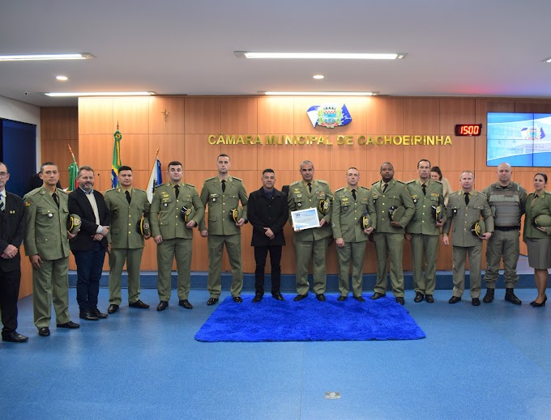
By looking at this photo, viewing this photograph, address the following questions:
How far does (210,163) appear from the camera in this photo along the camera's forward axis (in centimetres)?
898

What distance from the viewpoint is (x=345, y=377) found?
4266 mm

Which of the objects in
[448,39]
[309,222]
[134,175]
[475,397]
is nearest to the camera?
[475,397]

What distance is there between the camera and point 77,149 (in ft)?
36.3

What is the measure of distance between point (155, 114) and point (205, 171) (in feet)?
4.57

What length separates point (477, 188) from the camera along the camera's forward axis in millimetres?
9125

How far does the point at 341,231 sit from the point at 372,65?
91.6 inches

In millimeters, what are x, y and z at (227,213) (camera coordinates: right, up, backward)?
(-675, -45, -6918)

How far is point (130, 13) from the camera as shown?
4617 mm

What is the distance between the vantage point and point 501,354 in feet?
15.9

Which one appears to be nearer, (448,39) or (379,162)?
(448,39)

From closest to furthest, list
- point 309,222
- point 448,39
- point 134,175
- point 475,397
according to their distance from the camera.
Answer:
point 475,397 < point 448,39 < point 309,222 < point 134,175

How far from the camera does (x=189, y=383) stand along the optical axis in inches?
163

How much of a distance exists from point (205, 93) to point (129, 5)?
4406mm

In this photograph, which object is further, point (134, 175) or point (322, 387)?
point (134, 175)

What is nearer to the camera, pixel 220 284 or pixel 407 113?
pixel 220 284

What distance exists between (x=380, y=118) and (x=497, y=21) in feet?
13.9

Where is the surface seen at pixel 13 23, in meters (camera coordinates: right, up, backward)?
(-2.61, 1.85, -4.91)

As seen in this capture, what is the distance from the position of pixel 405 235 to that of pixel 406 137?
2.44 meters

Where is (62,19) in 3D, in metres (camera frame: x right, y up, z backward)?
(-2.06, 1.85, -4.78)

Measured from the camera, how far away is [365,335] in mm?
5375

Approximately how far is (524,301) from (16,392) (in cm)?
646

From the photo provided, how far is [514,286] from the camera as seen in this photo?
7.41 m
